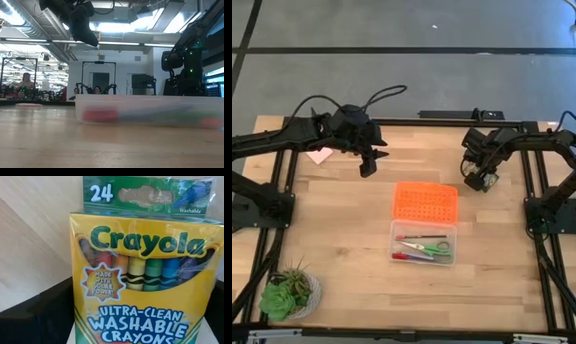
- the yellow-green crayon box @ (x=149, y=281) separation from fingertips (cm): 4
